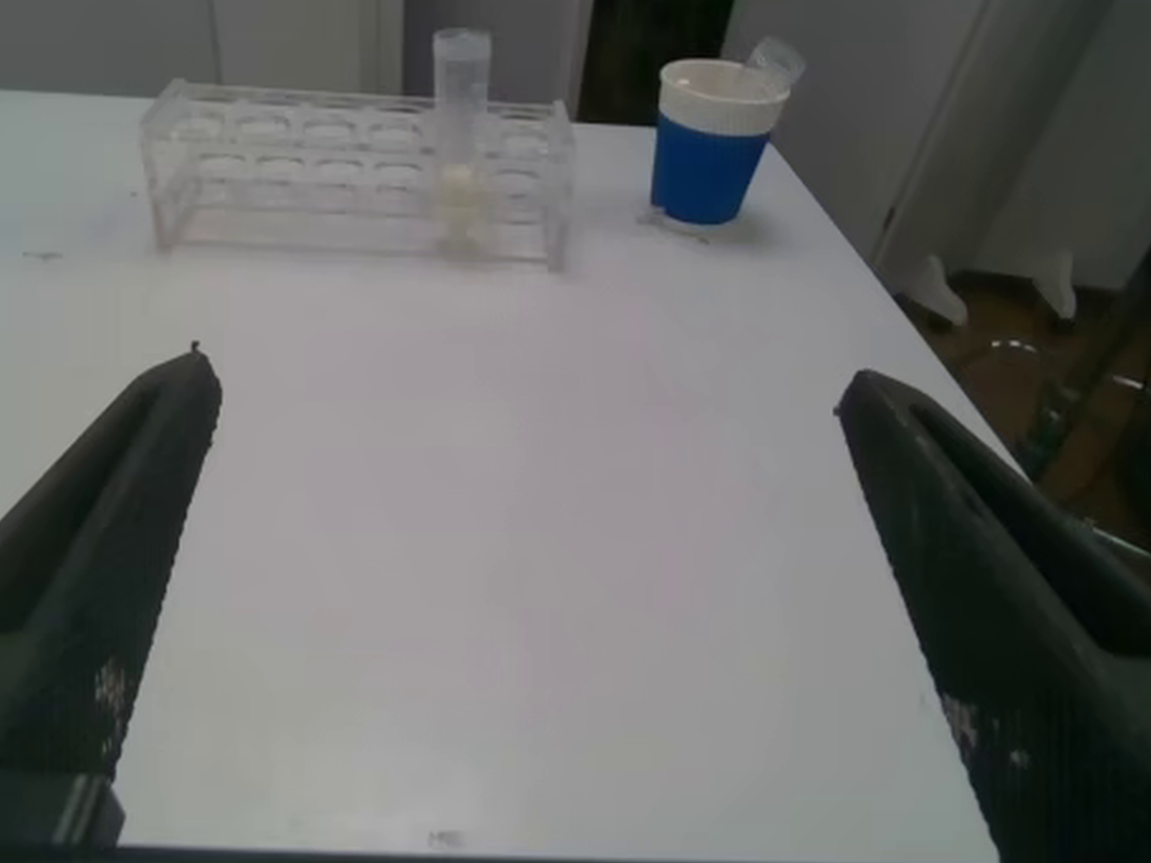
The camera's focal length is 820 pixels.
Check the length of the cup at (723, 99). Use cm.
Answer:
Maybe 10.0 centimeters.
Judging by the image, how wide do you think the cup at (723, 99) is, in cm?
Answer:
Around 6.4 centimeters, I'd say.
